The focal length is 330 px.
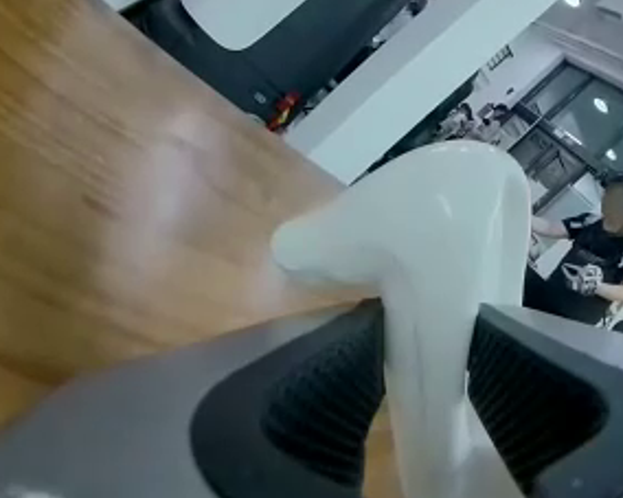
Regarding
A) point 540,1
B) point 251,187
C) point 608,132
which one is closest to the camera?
point 251,187

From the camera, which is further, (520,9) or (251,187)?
(520,9)

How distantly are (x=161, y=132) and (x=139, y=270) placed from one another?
172mm

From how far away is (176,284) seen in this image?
0.267 metres

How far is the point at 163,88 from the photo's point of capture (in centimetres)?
39.2

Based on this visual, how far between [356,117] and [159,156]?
773 millimetres

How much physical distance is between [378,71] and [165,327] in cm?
100.1

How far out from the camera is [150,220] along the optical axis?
28.1 centimetres

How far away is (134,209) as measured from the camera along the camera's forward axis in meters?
0.274

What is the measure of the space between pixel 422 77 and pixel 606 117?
6.384 metres

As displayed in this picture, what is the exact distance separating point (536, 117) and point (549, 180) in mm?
1516

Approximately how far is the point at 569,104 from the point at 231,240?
7435 mm

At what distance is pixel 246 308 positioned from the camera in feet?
0.991

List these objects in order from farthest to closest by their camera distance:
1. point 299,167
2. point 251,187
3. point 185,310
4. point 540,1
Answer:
point 540,1 → point 299,167 → point 251,187 → point 185,310

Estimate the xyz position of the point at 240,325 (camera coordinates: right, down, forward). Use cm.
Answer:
(-5.7, 6.2, 28.6)

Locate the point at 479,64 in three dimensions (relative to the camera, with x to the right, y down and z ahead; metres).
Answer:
(0.526, -0.589, 0.861)

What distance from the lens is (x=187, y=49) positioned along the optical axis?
1144 mm

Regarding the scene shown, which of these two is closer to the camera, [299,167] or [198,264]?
[198,264]

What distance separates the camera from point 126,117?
31.8 cm

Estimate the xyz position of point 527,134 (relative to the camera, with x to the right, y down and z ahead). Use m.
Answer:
(4.366, -2.185, 5.507)

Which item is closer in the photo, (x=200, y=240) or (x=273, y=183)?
(x=200, y=240)

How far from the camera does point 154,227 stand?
281mm

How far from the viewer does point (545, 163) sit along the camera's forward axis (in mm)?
5173
